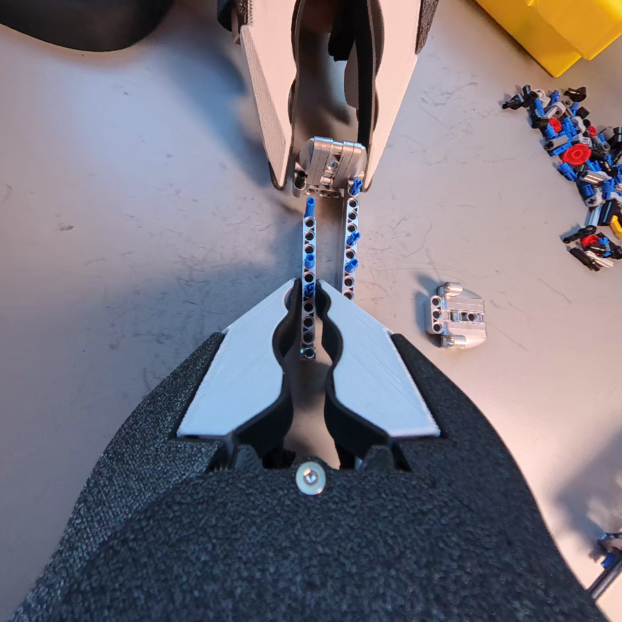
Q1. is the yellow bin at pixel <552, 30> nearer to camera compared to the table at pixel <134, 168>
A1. no

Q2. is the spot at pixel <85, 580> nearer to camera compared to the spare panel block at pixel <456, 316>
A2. yes

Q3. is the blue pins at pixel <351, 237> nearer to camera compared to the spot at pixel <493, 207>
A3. yes

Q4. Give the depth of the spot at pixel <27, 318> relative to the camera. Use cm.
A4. 12.7 centimeters

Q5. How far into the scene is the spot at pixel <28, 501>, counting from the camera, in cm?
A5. 11.4 centimeters

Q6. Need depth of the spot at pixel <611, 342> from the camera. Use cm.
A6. 18.6 centimeters

